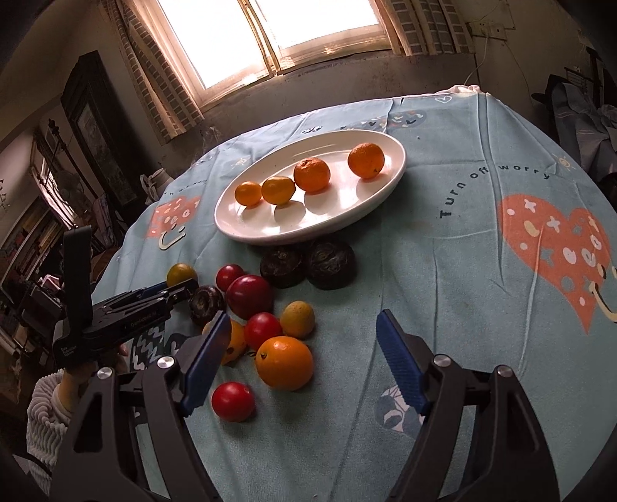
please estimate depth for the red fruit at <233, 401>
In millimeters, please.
130 millimeters

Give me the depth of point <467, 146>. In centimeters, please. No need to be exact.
24 centimeters

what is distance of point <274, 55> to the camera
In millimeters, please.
766 millimeters

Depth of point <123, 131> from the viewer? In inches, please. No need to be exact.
43 inches

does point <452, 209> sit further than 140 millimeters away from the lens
Yes

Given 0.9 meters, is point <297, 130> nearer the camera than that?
Yes

